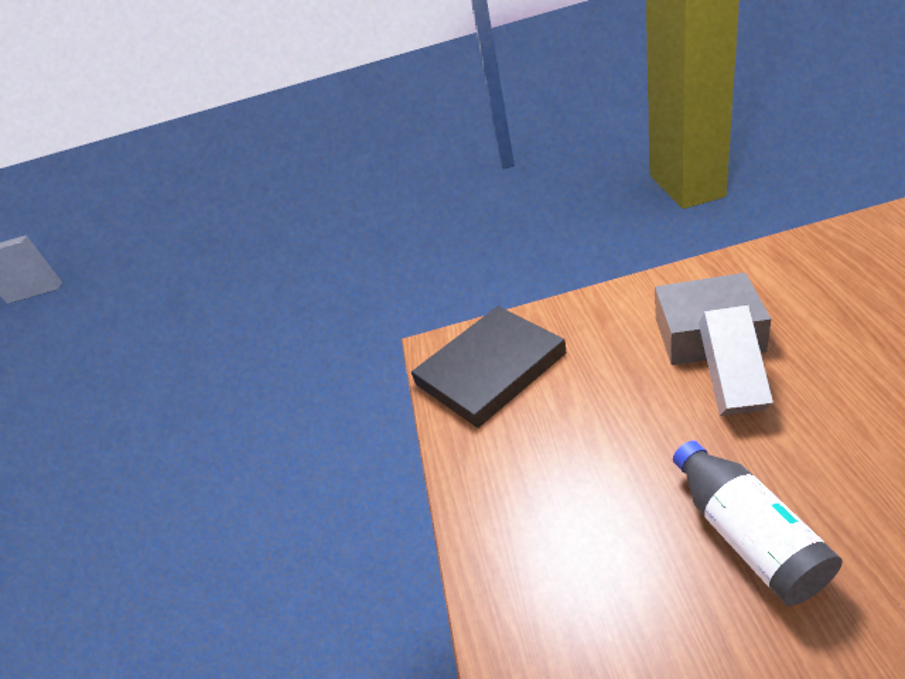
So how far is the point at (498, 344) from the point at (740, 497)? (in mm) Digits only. 340
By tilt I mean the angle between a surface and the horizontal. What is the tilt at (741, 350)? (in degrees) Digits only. 31
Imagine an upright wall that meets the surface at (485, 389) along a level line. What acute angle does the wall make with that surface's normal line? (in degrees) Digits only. 0
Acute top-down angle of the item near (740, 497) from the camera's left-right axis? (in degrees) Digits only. 67
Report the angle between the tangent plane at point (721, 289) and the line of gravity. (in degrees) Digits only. 90
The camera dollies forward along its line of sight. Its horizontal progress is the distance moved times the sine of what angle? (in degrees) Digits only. 50
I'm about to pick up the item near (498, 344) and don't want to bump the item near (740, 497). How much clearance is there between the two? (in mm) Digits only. 200
